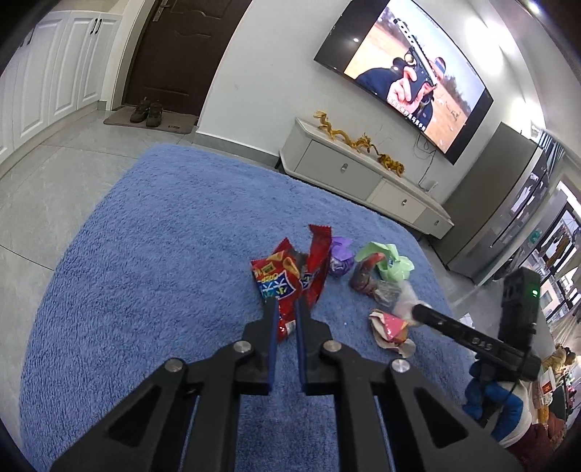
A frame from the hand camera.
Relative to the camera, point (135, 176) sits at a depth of 23.3 cm.
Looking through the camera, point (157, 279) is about 16.5 cm away.
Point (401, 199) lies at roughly 154.9 cm from the camera.
